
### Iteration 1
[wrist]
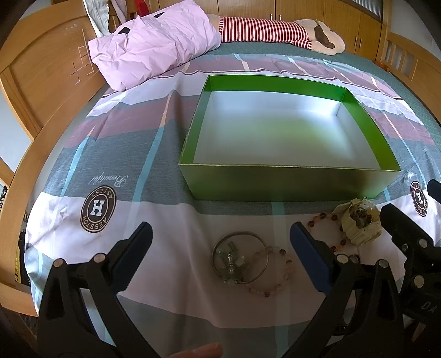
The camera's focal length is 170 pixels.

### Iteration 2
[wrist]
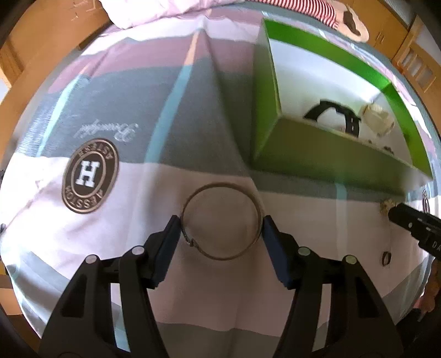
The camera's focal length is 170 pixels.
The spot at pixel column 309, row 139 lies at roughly 9 cm from the camera.
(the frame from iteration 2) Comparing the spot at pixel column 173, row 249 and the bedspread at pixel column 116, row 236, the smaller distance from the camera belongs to the spot at pixel column 173, row 249.
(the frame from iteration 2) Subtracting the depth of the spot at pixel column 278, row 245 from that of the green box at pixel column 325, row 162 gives 3 cm.
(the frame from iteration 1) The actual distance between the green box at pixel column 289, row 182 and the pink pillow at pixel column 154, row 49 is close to 58 cm.
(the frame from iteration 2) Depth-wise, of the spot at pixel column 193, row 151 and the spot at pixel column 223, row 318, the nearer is the spot at pixel column 223, row 318.
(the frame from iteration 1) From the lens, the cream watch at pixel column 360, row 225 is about 14 cm away.
